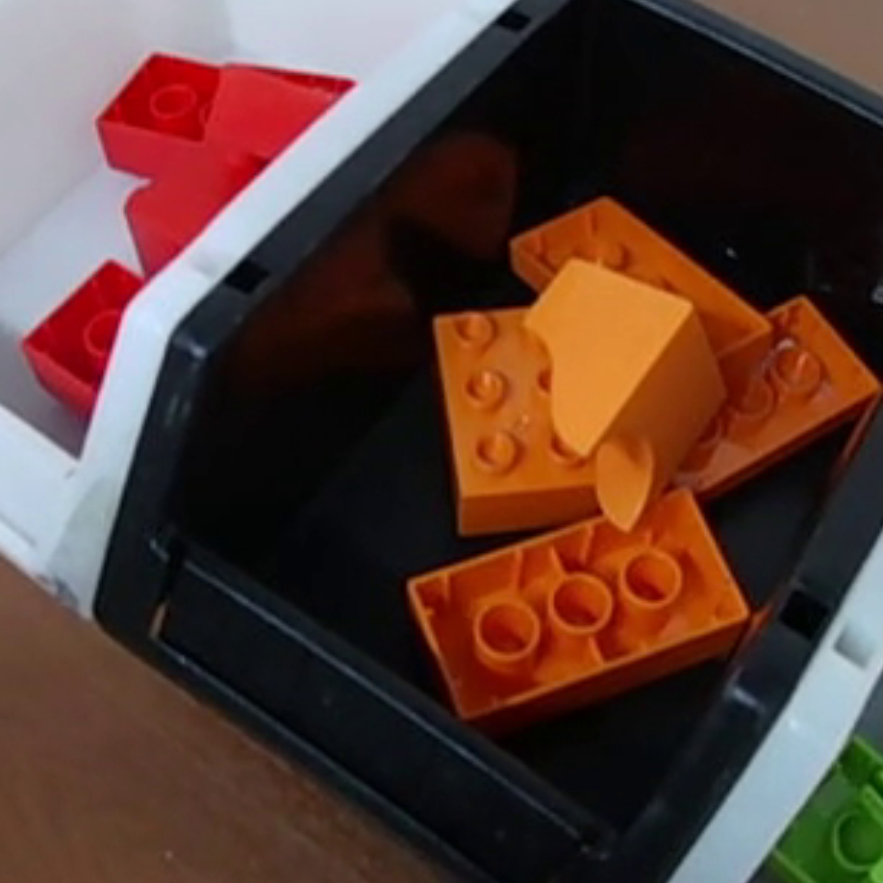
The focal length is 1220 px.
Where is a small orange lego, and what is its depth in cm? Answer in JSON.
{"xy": [636, 379], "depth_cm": 22.1}
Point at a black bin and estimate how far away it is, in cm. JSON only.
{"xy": [290, 489], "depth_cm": 26.3}
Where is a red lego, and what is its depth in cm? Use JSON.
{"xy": [67, 347], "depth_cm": 27.9}
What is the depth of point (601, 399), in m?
0.223
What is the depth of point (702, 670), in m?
0.251
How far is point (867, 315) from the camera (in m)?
0.270
